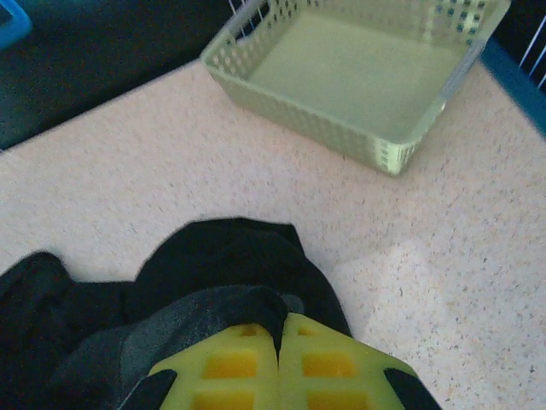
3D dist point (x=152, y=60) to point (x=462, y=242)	53 centimetres
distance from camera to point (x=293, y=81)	47 centimetres
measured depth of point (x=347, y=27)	48 centimetres
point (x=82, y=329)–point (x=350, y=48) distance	50 centimetres
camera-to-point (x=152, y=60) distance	56 centimetres
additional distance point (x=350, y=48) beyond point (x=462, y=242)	13 centimetres
